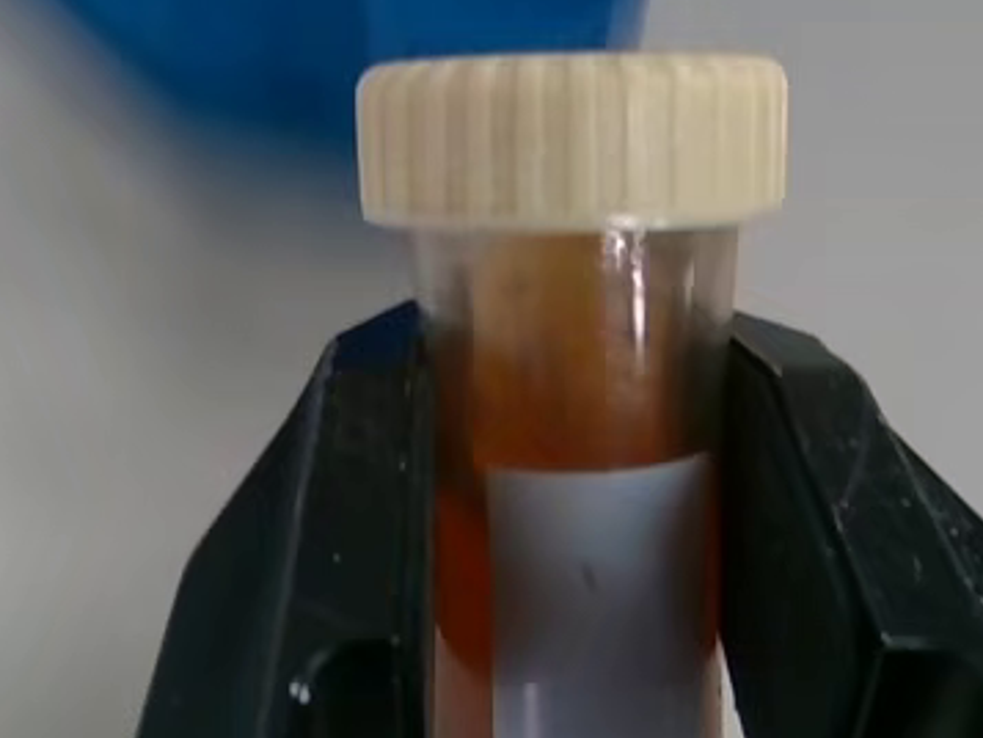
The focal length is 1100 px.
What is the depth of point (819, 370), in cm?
8.2
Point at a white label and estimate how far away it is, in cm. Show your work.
Location: (598, 554)
Endpoints: (495, 682), (704, 678)
Apparent span = √((704 − 495)² + (682 − 678)²) = 209 px
Real span ≈ 1.6 cm
Depth = focal length × real span / apparent span = 1100 × 1.6 / 209 = 8.4 cm
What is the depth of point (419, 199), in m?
0.082
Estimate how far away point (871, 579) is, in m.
0.064
